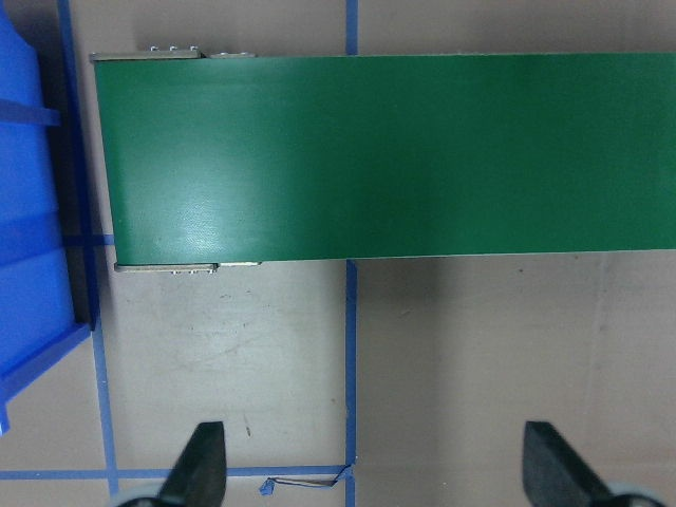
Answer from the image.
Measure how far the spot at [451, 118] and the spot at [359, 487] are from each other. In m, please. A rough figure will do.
That's roughly 0.37 m.

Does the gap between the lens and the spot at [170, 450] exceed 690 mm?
no

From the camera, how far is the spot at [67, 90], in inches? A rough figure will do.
It's roughly 16 in from the lens.

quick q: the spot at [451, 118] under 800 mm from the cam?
yes

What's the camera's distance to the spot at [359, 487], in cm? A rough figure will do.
About 50 cm from the camera.

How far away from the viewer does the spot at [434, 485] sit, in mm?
506 mm or so.

